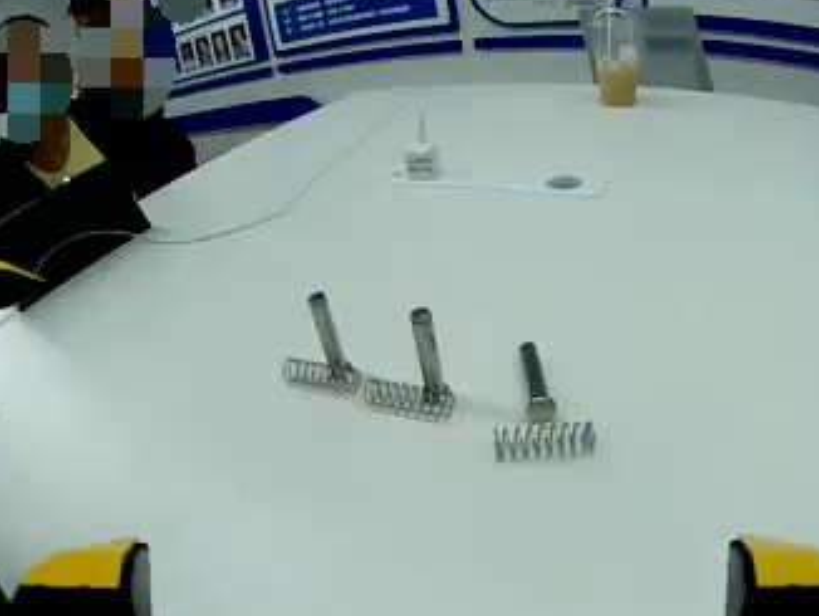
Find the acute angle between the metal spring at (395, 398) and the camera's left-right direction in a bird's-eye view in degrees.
21
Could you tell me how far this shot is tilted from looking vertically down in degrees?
57
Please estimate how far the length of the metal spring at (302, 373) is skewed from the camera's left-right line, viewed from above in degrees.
20
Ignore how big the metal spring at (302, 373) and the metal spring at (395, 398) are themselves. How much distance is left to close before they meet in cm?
1.1
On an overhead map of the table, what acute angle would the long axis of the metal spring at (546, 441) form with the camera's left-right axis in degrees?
12
